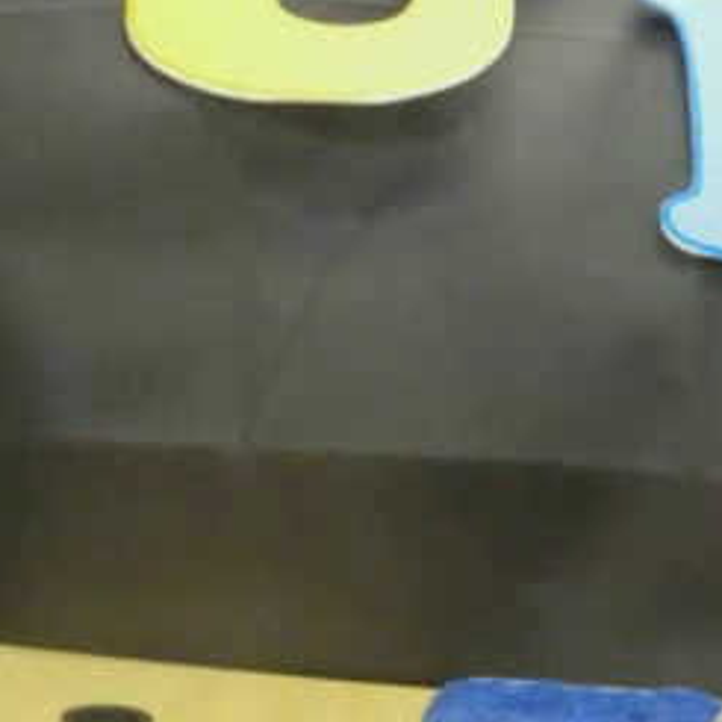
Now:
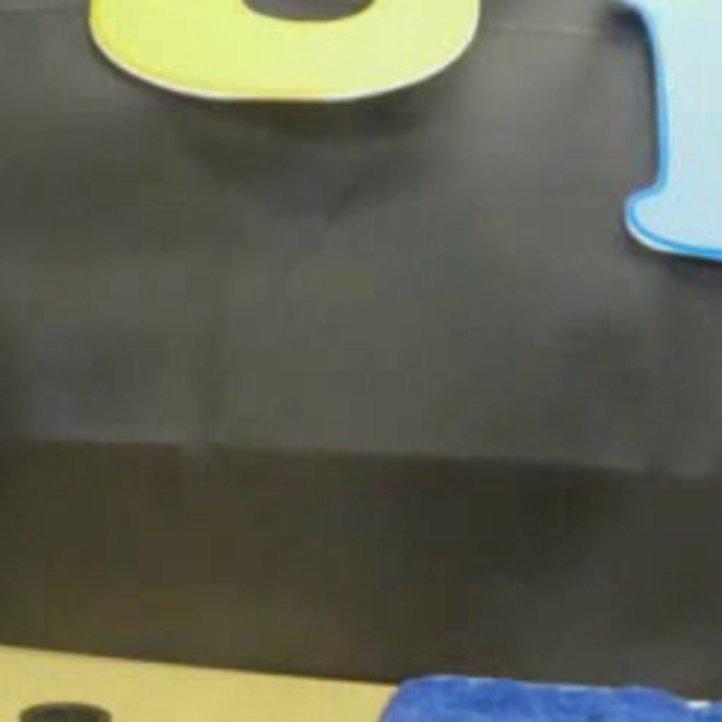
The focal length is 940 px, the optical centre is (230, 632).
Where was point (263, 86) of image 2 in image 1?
[301, 89]
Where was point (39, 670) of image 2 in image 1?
[78, 673]
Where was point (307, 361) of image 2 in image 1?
[346, 363]
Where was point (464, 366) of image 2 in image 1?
[502, 369]
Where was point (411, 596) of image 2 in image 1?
[452, 599]
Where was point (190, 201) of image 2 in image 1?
[227, 204]
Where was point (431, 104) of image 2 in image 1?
[466, 108]
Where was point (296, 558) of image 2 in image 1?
[335, 561]
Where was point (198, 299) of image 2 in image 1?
[237, 301]
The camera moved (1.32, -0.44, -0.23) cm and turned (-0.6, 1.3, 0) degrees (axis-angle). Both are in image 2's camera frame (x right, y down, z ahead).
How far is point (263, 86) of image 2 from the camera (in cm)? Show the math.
Same point in image 1: (301, 89)
Lens distortion: too large to triangulate
Depth by eye: about 59.0 cm
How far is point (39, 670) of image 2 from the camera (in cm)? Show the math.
Same point in image 1: (78, 673)
Lens distortion: small
Corrected for the turn = (78, 673) rotated by (0.6, -1.3, 0) degrees = (56, 663)
Parallax in x = 56 - 39 = 17 px
Pixels from centre = 56 - 230 = -174 px
Depth = (focal length * move right - pixels from centre * move ahead) / parallax = (940 * 1.32 - (-174) * (-0.23)) / 17 = (1240.8 - 40.02) / 17 = 1200.78 / 17 = 70.6 cm
